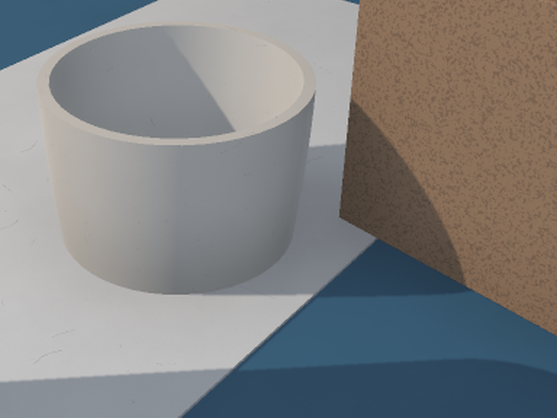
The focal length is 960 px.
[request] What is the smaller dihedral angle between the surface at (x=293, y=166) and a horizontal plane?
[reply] 86°
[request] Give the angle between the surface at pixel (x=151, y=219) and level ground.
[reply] 86°
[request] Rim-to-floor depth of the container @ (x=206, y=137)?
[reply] 6.1 centimetres
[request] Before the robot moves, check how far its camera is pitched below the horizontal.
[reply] 34°
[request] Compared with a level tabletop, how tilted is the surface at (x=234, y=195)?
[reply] 87°
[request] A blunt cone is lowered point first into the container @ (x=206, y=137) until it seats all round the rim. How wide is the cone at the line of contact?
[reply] 9.0 centimetres
